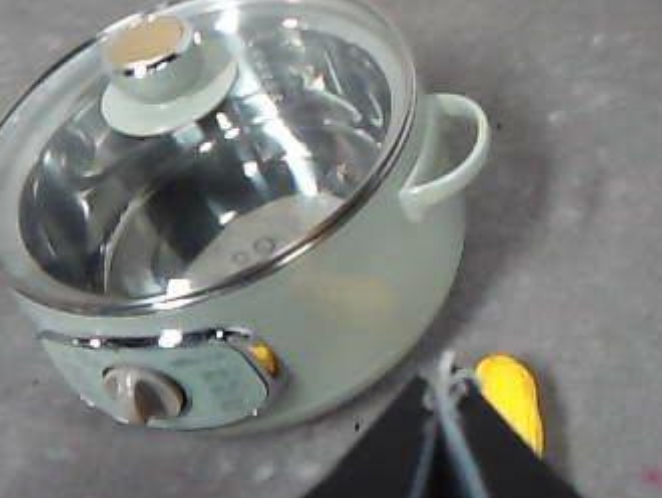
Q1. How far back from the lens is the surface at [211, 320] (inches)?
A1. Looks like 16.4 inches.

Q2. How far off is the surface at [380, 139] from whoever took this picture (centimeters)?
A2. It's 51.0 centimeters away.

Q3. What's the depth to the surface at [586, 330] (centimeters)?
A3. Its depth is about 49.2 centimeters.

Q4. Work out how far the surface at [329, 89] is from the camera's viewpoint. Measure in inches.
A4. Depth: 21.0 inches.

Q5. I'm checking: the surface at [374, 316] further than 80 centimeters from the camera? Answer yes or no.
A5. No.

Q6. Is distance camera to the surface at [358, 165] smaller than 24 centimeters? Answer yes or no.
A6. No.

